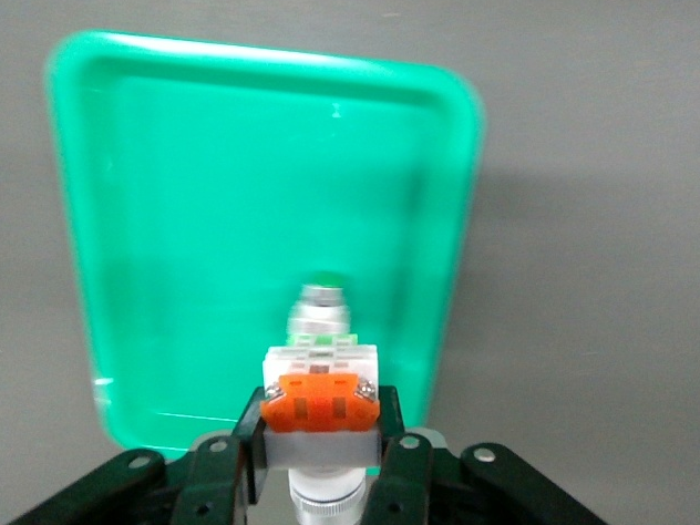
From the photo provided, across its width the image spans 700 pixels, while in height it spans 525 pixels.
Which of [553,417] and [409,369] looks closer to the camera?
[409,369]

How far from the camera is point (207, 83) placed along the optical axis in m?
0.28

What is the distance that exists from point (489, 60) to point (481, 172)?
7.2 cm

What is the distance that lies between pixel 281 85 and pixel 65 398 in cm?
33.7

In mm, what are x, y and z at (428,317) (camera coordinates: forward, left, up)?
(317, -58, -41)

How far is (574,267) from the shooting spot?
1.084 feet

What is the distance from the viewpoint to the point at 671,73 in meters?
0.28

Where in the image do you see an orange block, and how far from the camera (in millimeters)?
[321,409], 132 millimeters

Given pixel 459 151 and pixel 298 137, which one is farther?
pixel 298 137

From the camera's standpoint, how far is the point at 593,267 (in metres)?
0.33

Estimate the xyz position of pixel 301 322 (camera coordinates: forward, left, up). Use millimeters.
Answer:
(319, 36, -45)

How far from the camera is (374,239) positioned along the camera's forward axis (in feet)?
1.06

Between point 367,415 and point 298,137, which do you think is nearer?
point 367,415

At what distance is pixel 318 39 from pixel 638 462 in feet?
1.53

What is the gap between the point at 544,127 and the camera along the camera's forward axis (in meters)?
0.29

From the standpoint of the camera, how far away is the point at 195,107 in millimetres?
290

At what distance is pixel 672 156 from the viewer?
0.974 feet

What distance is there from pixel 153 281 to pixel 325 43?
219 mm
